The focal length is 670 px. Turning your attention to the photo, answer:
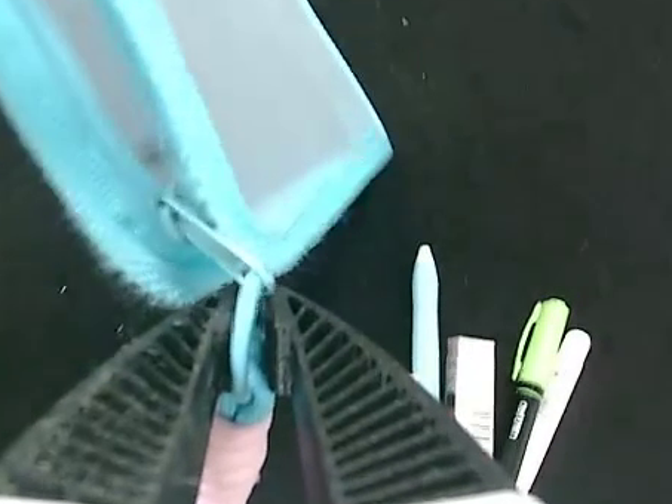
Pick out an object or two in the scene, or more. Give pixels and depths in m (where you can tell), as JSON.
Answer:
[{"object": "white pen", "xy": [561, 402], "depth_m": 0.312}, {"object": "pouch", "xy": [186, 67]}, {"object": "green highlighter", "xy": [539, 355], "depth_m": 0.308}, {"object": "blue pen", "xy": [427, 317], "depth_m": 0.304}, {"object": "small white eraser", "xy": [470, 386], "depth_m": 0.300}]

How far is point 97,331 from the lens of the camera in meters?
0.27

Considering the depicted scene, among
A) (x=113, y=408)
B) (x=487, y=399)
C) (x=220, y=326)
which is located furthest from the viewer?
(x=487, y=399)

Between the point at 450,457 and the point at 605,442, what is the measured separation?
10.24 inches

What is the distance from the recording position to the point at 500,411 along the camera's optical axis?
307mm

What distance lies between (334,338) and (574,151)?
0.26 meters

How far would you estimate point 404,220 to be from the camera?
1.019ft

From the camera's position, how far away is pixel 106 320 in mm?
269

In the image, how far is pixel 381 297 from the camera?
30.2cm

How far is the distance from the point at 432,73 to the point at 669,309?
0.531ft

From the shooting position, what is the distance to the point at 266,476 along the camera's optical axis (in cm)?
27.6

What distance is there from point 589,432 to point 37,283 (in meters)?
0.25

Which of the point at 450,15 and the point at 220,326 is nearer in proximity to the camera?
the point at 220,326

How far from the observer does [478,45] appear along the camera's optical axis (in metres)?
0.34

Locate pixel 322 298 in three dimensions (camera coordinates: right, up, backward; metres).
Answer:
(-0.006, -0.020, -0.294)

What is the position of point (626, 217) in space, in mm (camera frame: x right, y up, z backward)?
(143, 18, -342)

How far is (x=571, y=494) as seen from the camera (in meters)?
0.31

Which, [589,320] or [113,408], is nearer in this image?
[113,408]
